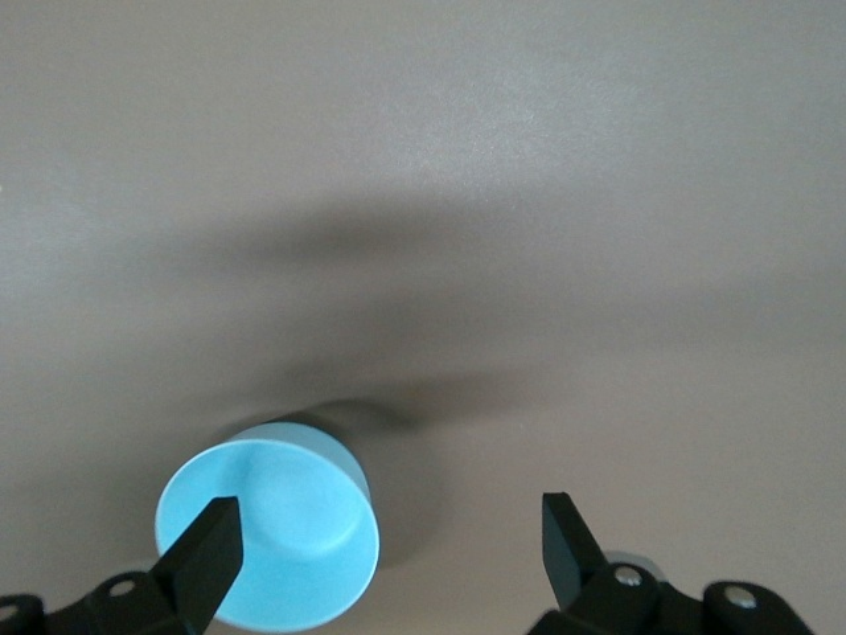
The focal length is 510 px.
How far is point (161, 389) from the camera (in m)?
0.303
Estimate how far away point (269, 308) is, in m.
0.290
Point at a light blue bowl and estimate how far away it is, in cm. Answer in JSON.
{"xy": [298, 483], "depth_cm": 31.5}
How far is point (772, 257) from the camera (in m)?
0.277
